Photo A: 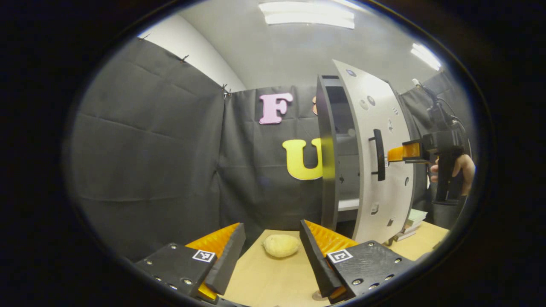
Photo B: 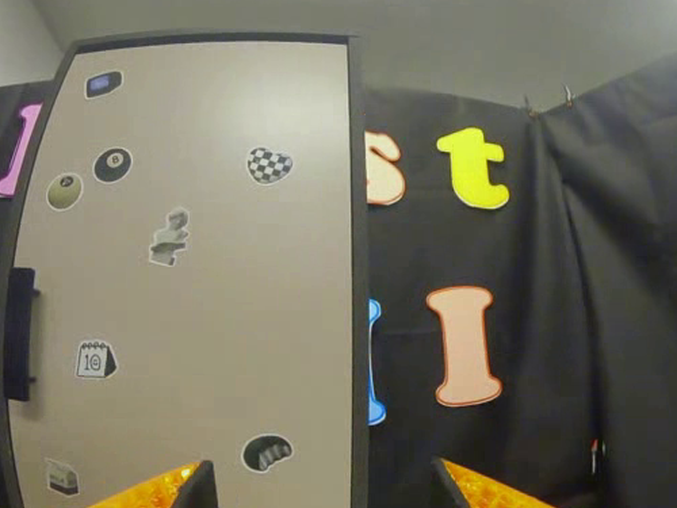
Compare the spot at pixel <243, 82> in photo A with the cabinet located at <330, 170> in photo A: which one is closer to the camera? cabinet located at <330, 170> in photo A
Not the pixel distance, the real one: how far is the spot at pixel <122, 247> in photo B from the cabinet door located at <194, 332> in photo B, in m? 0.125
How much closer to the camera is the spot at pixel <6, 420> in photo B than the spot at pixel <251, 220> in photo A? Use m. 0.595
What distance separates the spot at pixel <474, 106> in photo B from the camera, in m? 1.250
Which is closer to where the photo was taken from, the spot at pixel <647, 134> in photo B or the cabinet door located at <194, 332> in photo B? cabinet door located at <194, 332> in photo B
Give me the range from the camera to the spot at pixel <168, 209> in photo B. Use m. 0.411
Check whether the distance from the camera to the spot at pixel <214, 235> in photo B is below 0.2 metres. no
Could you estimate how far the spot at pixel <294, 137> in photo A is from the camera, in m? 0.972
